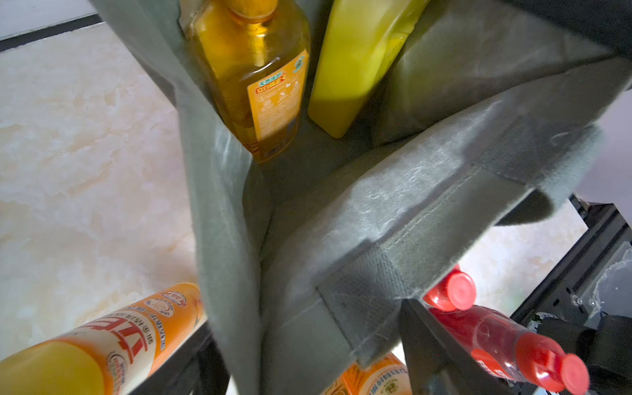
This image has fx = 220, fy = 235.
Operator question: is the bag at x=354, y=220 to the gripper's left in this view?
Nope
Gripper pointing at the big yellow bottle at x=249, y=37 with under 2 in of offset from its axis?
Nope
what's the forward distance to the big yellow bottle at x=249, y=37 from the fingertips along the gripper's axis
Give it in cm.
Approximately 11.9 cm
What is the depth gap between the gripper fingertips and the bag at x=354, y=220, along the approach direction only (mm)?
Approximately 29 mm
